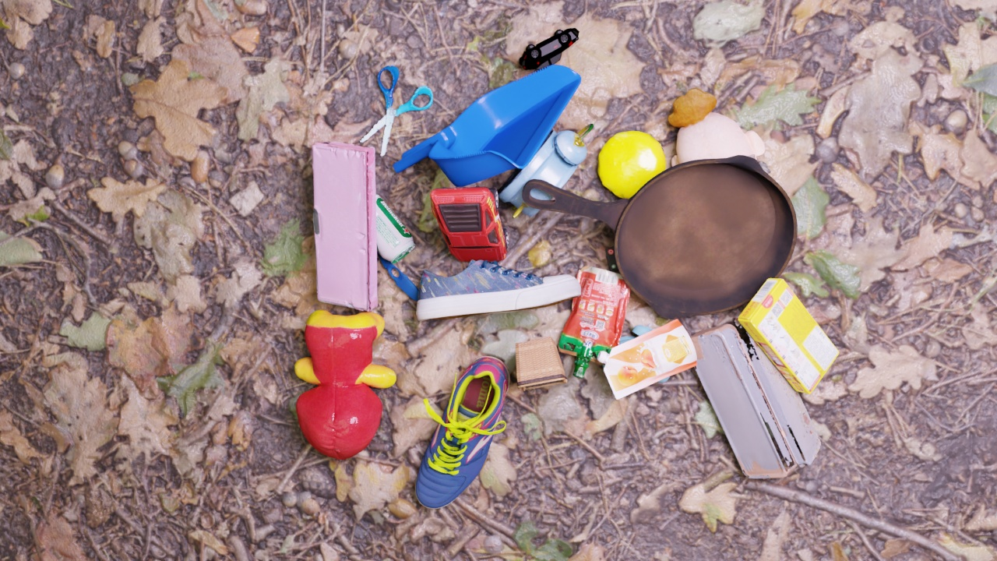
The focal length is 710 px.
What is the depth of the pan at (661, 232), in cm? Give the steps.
Endpoints: (523, 201), (767, 173)
Real span ≈ 31.9 cm
Span in the image = √((767 - 523)² + (201 - 173)²) = 246 px
Depth = focal length × real span / span in the image = 710 × 31.9 / 246 = 92.1 cm
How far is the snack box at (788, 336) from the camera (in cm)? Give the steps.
Endpoints: (755, 293), (823, 375)
Real span ≈ 14.1 cm
Span in the image = √((823 - 755)² + (375 - 293)²) = 107 px
Depth = focal length × real span / span in the image = 710 × 14.1 / 107 = 93.6 cm
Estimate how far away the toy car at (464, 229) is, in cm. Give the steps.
Endpoints: (431, 192), (505, 258)
Real span ≈ 13.1 cm
Span in the image = √((505 - 431)² + (258 - 192)²) = 99 px
Depth = focal length × real span / span in the image = 710 × 13.1 / 99 = 93.9 cm
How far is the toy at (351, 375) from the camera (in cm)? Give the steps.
Endpoints: (345, 315), (345, 459)
Real span ≈ 20.6 cm
Span in the image = 459 - 315 = 144 px
Depth = focal length × real span / span in the image = 710 × 20.6 / 144 = 101.6 cm
